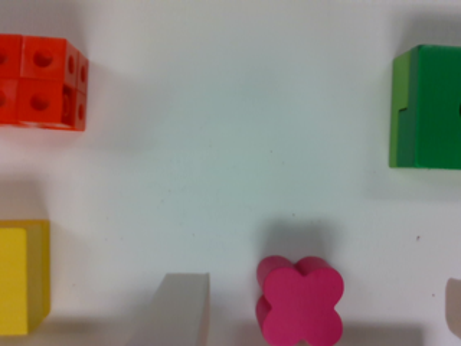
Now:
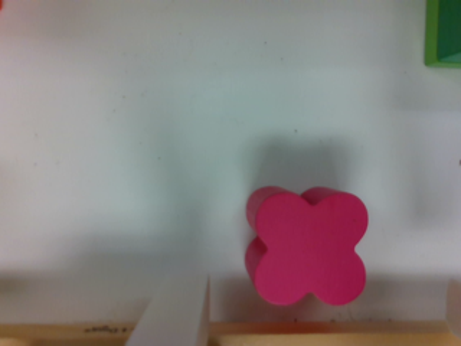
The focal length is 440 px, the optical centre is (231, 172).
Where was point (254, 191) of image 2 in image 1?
[262, 259]
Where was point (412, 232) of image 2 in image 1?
[381, 291]
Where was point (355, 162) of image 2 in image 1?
[337, 237]
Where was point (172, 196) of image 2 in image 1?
[201, 263]
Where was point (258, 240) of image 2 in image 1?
[265, 300]
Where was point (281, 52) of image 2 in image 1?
[282, 157]
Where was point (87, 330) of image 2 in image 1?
out of view
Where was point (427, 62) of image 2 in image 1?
[390, 165]
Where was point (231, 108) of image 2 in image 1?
[245, 198]
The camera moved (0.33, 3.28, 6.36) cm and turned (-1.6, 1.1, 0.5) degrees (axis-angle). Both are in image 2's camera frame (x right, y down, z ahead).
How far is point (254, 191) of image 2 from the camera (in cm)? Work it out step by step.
Match in image 1: (262, 259)
Lens distortion: small
Corrected for the turn = (262, 259) rotated by (1.6, -1.1, -0.5) degrees = (254, 246)
Disparity in y = 246 - 191 = 55 px
Pixels from centre = 246 - 172 = 74 px
Depth = (focal length * move down - pixels from centre * move ahead) / disparity = (440 * 3.28 - 74 * 6.36) / 55 = (1443.2 - 470.64) / 55 = 972.56 / 55 = 17.7 cm
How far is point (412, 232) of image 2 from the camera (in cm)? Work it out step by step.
Match in image 1: (381, 291)
Lens distortion: small
Corrected for the turn = (381, 291) rotated by (1.6, -1.1, -0.5) degrees = (372, 276)
Disparity in y = 276 - 232 = 44 px
Pixels from centre = 276 - 172 = 104 px
Depth = (focal length * move down - pixels from centre * move ahead) / disparity = (440 * 3.28 - 104 * 6.36) / 44 = (1443.2 - 661.44) / 44 = 781.76 / 44 = 17.8 cm
